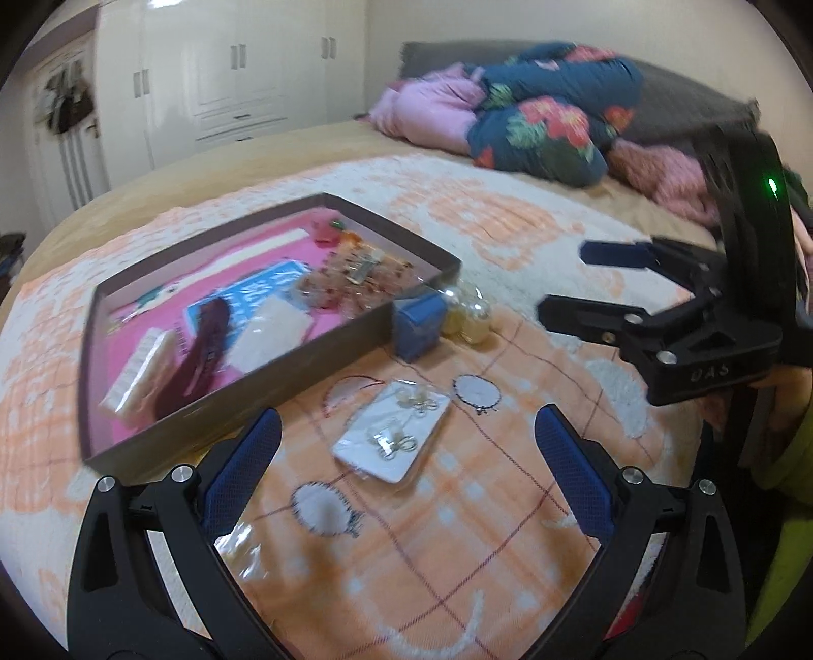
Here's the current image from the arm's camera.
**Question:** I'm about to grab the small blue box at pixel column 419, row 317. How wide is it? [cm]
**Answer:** 3.2 centimetres.

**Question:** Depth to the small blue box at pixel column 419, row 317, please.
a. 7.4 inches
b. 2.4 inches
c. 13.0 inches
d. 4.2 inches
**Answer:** a. 7.4 inches

